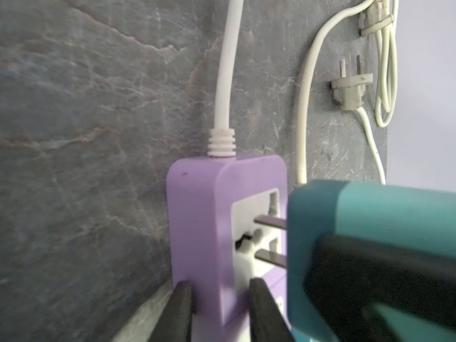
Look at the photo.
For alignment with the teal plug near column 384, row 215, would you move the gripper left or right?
Right.
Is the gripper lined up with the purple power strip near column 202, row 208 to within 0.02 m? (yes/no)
No.
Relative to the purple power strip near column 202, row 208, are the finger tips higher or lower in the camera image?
Lower.
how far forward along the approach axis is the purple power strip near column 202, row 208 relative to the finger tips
0.9 cm.
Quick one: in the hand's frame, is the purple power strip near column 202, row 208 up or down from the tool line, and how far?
3.4 cm up.
